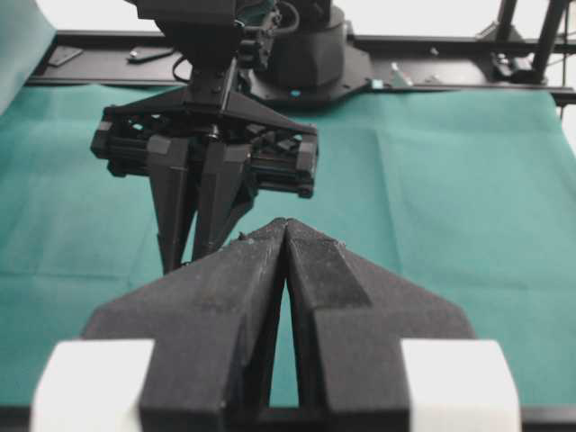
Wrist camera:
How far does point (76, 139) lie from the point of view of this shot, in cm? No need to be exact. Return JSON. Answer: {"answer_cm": 62}
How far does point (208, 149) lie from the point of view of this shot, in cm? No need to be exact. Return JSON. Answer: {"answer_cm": 30}
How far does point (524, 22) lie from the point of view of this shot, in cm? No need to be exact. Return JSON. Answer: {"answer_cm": 82}
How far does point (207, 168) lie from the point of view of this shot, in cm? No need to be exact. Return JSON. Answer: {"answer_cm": 29}
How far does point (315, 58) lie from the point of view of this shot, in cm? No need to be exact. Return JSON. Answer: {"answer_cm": 64}
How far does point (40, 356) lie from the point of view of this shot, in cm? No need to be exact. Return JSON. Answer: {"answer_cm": 42}
